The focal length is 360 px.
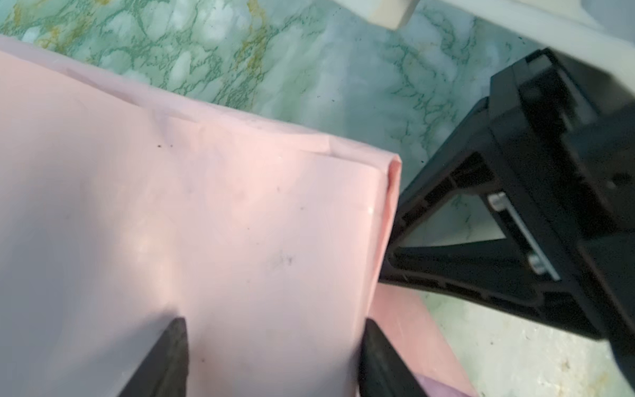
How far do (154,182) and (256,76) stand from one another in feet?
0.360

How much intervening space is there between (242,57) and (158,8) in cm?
6.6

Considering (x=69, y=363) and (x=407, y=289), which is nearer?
(x=69, y=363)

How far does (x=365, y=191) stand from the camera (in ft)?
0.310

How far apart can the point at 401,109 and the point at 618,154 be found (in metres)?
0.118

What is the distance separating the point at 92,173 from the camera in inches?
3.77

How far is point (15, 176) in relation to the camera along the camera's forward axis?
0.310 ft

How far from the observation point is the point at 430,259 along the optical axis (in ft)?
0.497

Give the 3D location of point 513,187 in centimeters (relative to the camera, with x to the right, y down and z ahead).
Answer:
(5.1, -0.4, 10.3)

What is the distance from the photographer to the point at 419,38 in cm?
18.9

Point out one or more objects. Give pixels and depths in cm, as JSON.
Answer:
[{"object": "paper", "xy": [16, 223], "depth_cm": 9.4}]

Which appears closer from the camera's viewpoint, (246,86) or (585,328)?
(585,328)

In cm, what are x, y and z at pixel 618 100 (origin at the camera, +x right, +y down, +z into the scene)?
(6.6, -2.1, 8.6)

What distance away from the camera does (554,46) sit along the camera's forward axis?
0.286 feet

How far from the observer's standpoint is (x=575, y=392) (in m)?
0.168

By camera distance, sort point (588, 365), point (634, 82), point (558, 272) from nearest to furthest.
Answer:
point (634, 82), point (558, 272), point (588, 365)

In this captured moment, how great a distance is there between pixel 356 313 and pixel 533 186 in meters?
0.054

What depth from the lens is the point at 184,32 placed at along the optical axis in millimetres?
192
